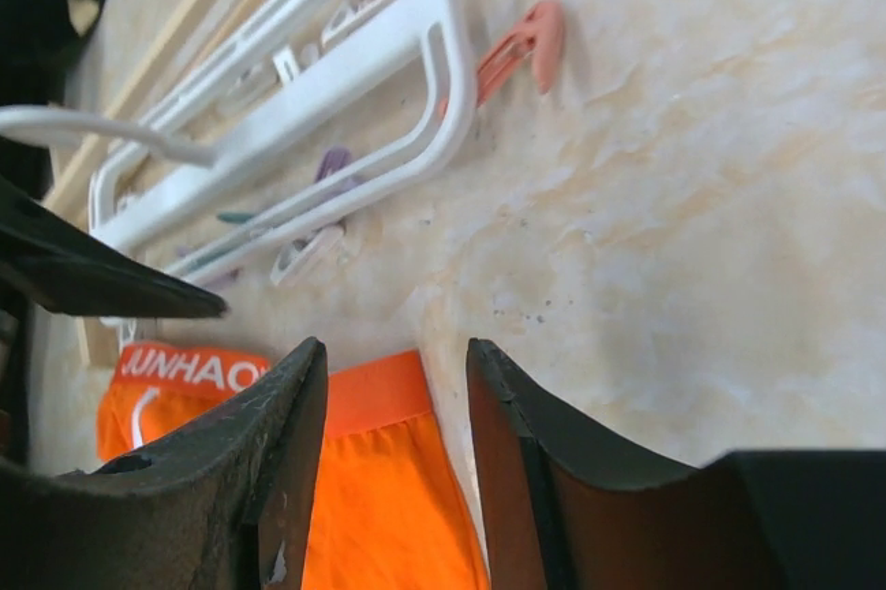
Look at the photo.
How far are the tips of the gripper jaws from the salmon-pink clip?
I'd put it at 16.1 centimeters.

